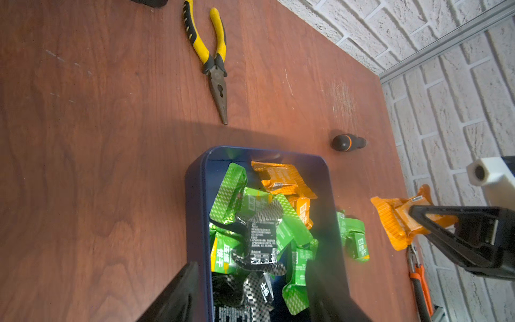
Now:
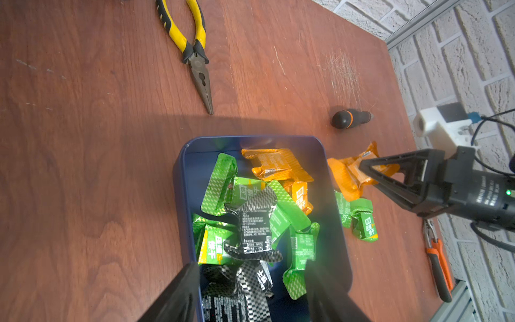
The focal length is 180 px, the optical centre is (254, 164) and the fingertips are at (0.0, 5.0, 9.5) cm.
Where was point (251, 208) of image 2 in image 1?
[261, 219]
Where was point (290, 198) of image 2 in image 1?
[295, 213]
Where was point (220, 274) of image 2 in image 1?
[224, 284]
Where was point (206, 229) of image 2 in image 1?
[216, 237]
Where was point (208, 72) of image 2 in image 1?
[225, 84]
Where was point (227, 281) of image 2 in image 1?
[231, 291]
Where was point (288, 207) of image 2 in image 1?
[292, 221]
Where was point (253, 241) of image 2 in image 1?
[260, 252]
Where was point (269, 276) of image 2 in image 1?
[271, 289]
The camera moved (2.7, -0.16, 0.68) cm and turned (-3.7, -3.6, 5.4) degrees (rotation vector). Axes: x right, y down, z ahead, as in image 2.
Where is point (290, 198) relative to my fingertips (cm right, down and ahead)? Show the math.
Same point in image 1: (295, 213)
Lens distortion: small
With the camera's turn undone = (295, 213) rotated by (3.7, 3.6, -5.4) degrees = (310, 197)
Parallax in x = 310 - 290 = 20 px
Pixels from centre = 310 - 254 = 56 px
Depth = (focal length × move right - pixels from centre × move ahead) / parallax = (180 × 2.7 - 56 × 0.68) / 20 = (486 - 38.08) / 20 = 447.92 / 20 = 22.4 cm
Right of the camera ≈ 4.5 cm
Down from the camera ≈ 3.9 cm
From the fingertips = (right, down, depth) - fingertips = (4.5, 3.9, 22.4) - (0.0, 5.0, 9.5) = (4.5, -1.1, 12.9) cm
Would the fingertips close on that exact spot? no
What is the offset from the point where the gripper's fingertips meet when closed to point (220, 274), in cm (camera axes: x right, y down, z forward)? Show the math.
Same point in image 1: (224, 284)
Lens distortion: small
With the camera's turn undone = (224, 284) rotated by (3.7, 3.6, -5.4) degrees = (247, 269)
Parallax in x = 247 - 220 = 27 px
Pixels from centre = 247 - 254 = -7 px
Depth = (focal length × move right - pixels from centre × move ahead) / parallax = (180 × 2.7 - (-7) × 0.68) / 27 = (486 - (-4.76)) / 27 = 490.76 / 27 = 18.2 cm
Right of the camera ≈ -3.5 cm
Down from the camera ≈ 10.4 cm
From the fingertips = (right, down, depth) - fingertips = (-3.5, 10.4, 18.2) - (0.0, 5.0, 9.5) = (-3.5, 5.4, 8.7) cm
Would the fingertips close on that exact spot? no
